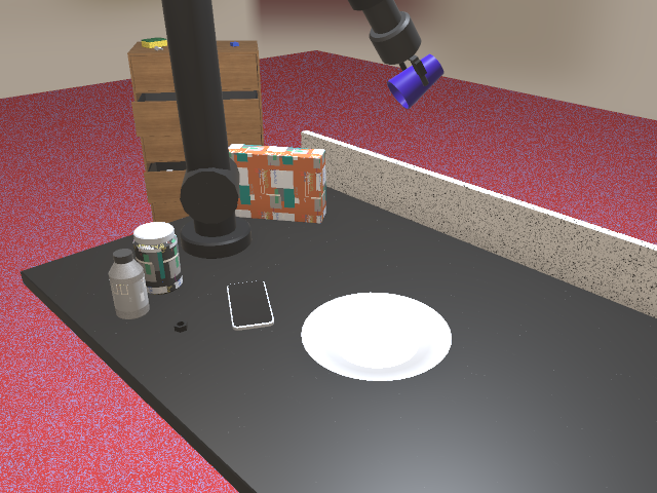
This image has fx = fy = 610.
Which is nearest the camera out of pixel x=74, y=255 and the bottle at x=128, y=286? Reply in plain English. Pretty sure it's the bottle at x=128, y=286.
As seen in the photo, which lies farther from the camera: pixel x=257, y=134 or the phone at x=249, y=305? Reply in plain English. My answer is pixel x=257, y=134.
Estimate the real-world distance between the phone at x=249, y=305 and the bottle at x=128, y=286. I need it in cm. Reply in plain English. Around 20.0 cm, point to point.
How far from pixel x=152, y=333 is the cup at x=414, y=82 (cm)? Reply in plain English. Around 65.3 cm.
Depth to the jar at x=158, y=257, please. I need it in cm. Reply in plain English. 108.5 cm.
